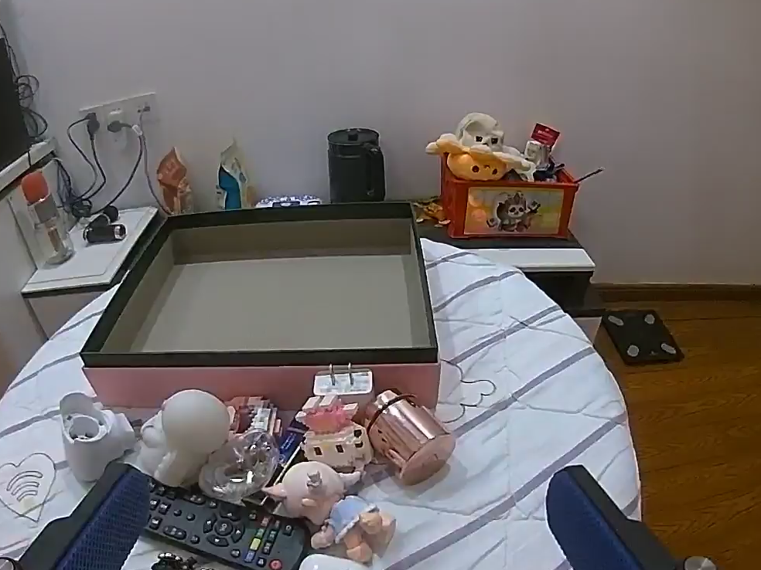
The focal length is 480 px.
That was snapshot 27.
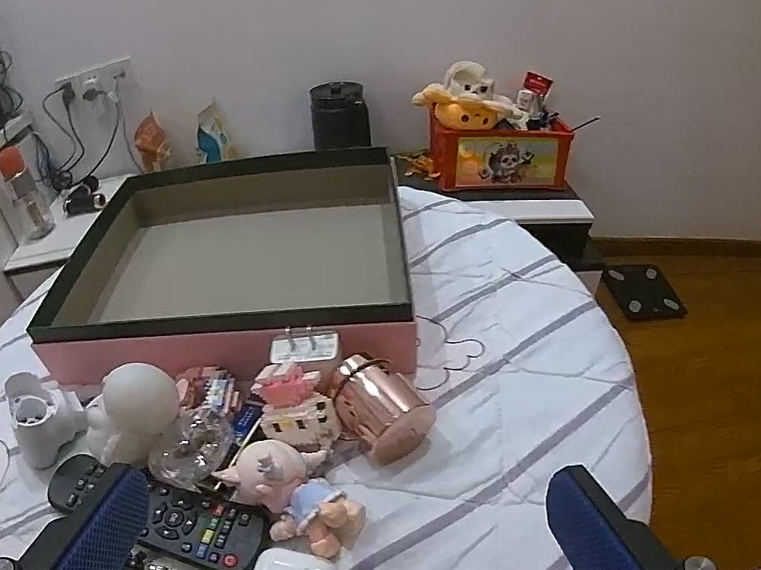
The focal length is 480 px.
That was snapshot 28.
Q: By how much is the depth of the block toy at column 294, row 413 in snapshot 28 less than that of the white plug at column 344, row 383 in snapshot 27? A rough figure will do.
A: 6 centimetres
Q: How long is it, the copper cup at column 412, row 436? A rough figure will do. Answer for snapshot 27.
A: Approx. 7 centimetres
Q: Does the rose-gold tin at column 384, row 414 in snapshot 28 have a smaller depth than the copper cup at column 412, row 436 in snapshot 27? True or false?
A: True
